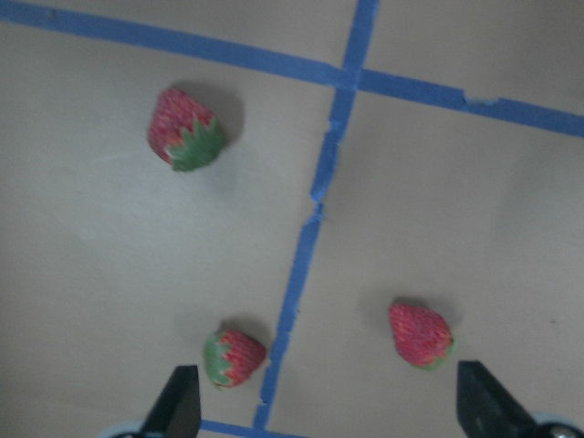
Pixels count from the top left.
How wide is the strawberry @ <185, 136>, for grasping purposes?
roughly 3.3 centimeters
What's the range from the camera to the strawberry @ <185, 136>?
roughly 17.8 centimeters
